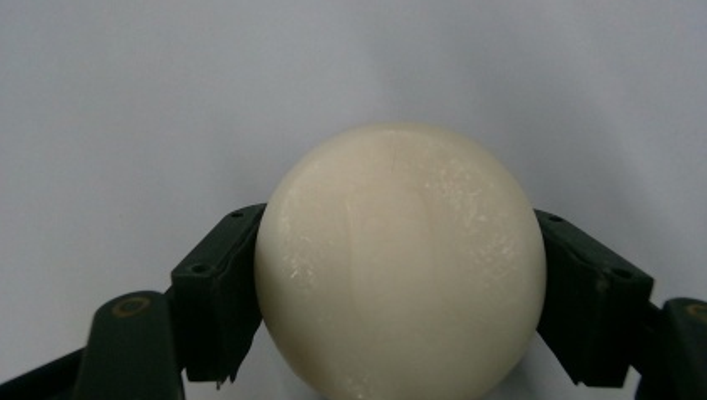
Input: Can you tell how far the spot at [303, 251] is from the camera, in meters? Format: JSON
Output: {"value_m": 0.073}
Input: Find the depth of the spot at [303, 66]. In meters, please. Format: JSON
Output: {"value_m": 0.119}
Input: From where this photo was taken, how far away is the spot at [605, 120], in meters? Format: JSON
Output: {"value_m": 0.113}
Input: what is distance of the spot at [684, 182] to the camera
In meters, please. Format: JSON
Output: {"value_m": 0.111}
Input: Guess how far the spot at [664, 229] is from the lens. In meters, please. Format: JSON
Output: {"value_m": 0.110}
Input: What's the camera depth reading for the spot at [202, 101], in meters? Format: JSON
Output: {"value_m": 0.121}
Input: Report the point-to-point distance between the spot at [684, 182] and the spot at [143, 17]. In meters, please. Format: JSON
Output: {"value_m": 0.183}
